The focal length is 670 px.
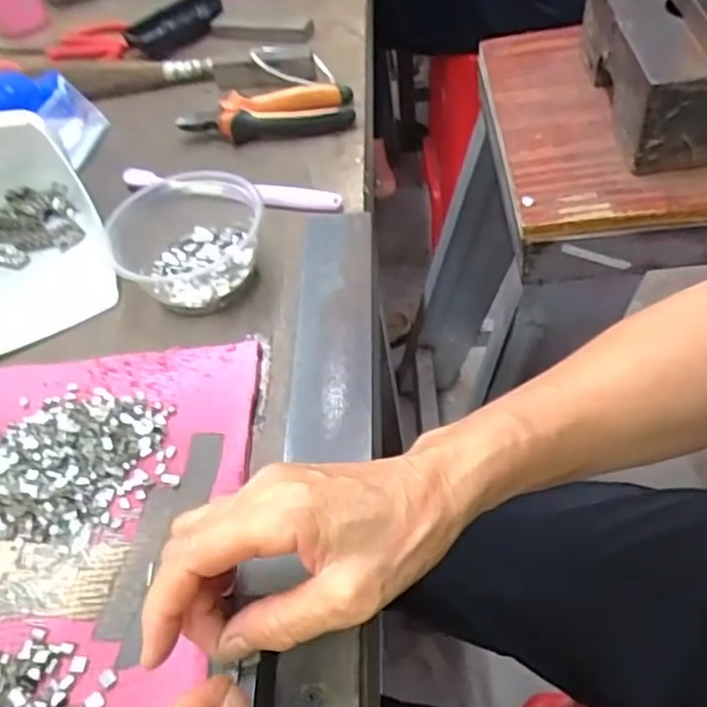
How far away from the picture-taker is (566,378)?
12.51 inches

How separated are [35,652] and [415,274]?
1216 mm

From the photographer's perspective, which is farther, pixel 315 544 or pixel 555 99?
pixel 555 99

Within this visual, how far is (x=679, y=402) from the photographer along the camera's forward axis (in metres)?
0.315

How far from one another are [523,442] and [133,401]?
23.3cm

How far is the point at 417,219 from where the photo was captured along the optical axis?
157.0cm

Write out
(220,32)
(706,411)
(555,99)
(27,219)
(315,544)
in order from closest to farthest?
(315,544)
(706,411)
(27,219)
(555,99)
(220,32)

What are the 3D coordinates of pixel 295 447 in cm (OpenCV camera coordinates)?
(-3.3, 5.2, 37.2)

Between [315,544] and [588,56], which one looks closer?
[315,544]

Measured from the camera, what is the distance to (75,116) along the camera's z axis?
596 millimetres

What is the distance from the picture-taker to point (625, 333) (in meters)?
0.337

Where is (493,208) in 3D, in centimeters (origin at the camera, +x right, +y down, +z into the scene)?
(17.5, -18.2, 83.3)

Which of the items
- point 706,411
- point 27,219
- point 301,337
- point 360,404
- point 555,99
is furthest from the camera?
point 555,99

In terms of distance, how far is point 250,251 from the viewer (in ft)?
1.505

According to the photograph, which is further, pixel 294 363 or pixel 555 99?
pixel 555 99

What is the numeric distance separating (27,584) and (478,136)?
2.178ft

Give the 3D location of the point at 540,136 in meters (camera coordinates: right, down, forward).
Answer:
(0.164, -0.191, 0.584)

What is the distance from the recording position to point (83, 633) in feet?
1.043

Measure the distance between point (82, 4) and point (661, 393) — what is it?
85.2 cm

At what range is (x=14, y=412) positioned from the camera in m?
0.408

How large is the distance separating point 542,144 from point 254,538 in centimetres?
46.1

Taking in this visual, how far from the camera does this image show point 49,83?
57.9 cm

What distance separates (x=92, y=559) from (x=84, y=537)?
1.3 cm
